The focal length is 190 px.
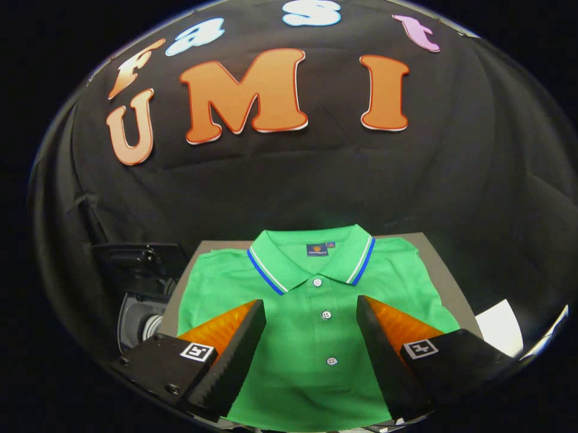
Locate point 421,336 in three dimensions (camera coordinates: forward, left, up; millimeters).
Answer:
(65, -69, -76)

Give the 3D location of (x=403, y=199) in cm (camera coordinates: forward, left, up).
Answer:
(59.8, -39.9, 7.0)

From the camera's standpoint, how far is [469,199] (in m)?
0.564

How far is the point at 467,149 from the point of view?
0.440 meters

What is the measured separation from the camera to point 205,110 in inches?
17.28

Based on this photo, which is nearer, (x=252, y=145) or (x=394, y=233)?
(x=252, y=145)

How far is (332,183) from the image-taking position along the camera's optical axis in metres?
0.583

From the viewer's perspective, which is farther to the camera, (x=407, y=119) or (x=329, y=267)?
(x=407, y=119)

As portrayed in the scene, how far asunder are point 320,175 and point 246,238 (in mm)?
378

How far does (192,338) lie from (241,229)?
2.058 ft

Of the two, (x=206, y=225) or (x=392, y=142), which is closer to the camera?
(x=392, y=142)

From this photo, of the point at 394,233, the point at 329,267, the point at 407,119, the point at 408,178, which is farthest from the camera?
the point at 394,233

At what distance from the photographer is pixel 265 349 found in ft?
0.408

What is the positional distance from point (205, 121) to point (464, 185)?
3.188 ft

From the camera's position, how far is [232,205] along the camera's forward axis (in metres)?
0.639

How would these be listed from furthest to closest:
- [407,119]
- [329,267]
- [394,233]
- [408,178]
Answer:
[394,233], [408,178], [407,119], [329,267]

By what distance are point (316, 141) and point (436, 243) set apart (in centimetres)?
74.1

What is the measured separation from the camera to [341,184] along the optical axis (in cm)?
58.4

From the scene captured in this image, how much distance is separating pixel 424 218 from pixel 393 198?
197 millimetres

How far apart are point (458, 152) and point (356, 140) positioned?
0.417 m

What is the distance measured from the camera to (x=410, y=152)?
49.8cm

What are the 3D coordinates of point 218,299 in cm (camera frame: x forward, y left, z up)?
(18.2, 7.9, -10.1)

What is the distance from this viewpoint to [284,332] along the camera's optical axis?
5.48 inches
